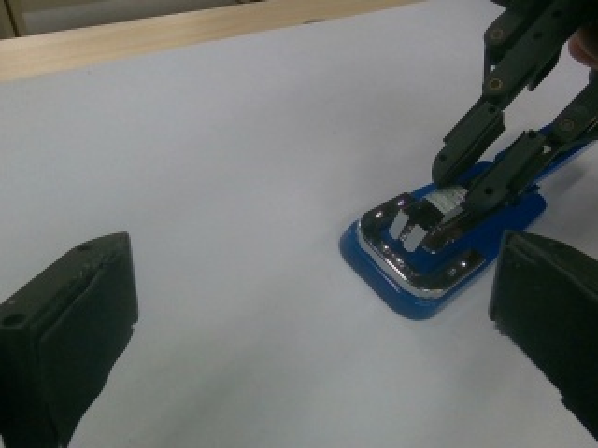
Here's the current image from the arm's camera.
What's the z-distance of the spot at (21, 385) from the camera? 2.2 in.
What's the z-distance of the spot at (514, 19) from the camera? 6.8 in.
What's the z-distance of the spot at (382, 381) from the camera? 6.6 in.
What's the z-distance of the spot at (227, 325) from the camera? 6.6 in.
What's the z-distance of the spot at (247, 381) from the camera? 6.1 in.
